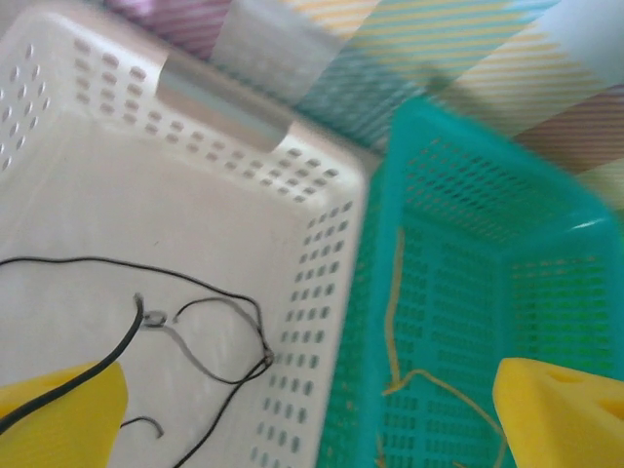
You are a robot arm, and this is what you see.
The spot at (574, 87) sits 28.4 cm from the camera.
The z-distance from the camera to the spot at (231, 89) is 22.7 cm.
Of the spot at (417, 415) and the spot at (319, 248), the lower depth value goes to the spot at (319, 248).
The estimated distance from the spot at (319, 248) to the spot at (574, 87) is 22.7 cm.
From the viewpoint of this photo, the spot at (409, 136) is 28.2 cm away.
